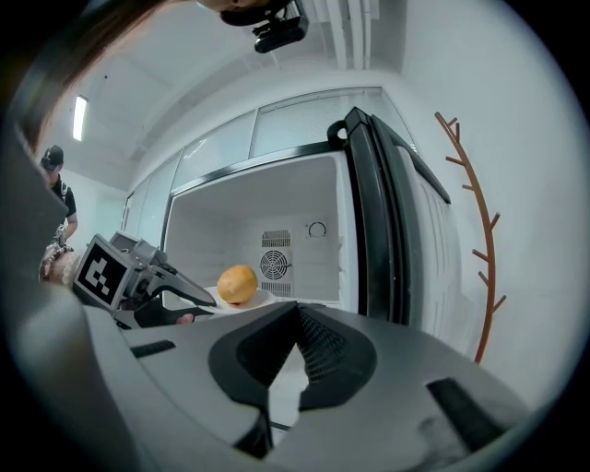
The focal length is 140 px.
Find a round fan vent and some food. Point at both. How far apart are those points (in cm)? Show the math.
Round fan vent: at (273, 263), depth ≈ 37.8 cm
Food: at (238, 282), depth ≈ 20.5 cm
Difference across the image ≈ 2.9 cm
Depth difference = 37.8 − 20.5 = 17.3 cm
Straight-line distance = √(difference across the image² + depth difference²) = √(2.9² + 17.3²) = 17.5 cm
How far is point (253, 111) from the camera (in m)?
1.003
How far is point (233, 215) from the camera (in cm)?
37.4
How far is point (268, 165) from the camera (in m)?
0.186
